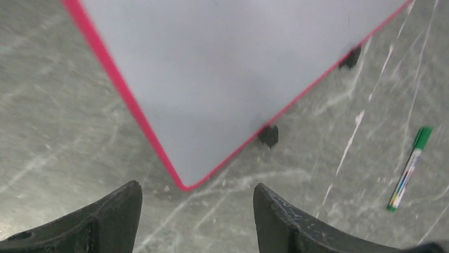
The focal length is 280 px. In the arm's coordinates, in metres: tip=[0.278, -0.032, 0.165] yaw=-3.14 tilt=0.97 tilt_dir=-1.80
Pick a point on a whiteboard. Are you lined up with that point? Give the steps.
Whiteboard: at (211, 62)
Where the gripper would land if it went straight down: (156, 176)
Offset right in the image ≈ 0.015 m
Offset up in the image ≈ 0.078 m
Image right, in the arm's axes = (cos(yaw), sin(yaw)) = (cos(-3.14), sin(-3.14)) = (-1.000, -0.002)
Image up, in the arm's axes = (-sin(yaw), cos(yaw)) = (0.002, -1.000)
Move = offset right · image right + offset up · image up = 0.015 · (-1.000, -0.002) + 0.078 · (0.002, -1.000) = (-0.015, -0.078) m
New position = tip + move = (0.278, -0.032) + (-0.015, -0.078) = (0.263, -0.110) m
Length of the move = √((-0.015)² + (-0.078)²) = 0.079 m
Lined up (within 0.02 m)? 0.079 ≥ 0.02, so no
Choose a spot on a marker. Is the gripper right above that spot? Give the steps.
Marker: at (425, 132)
Where the gripper would land if it went straight down: (156, 176)
Offset right in the image ≈ 0.393 m
Offset up in the image ≈ 0.066 m
Image right, in the arm's axes = (cos(yaw), sin(yaw)) = (cos(-3.14), sin(-3.14)) = (-1.000, -0.002)
Image up, in the arm's axes = (-sin(yaw), cos(yaw)) = (0.002, -1.000)
Move = offset right · image right + offset up · image up = 0.393 · (-1.000, -0.002) + 0.066 · (0.002, -1.000) = (-0.393, -0.067) m
New position = tip + move = (0.278, -0.032) + (-0.393, -0.067) = (-0.115, -0.099) m
Length of the move = √((-0.393)² + (-0.067)²) = 0.399 m
Lined up (within 0.02 m)? 0.399 ≥ 0.02, so no
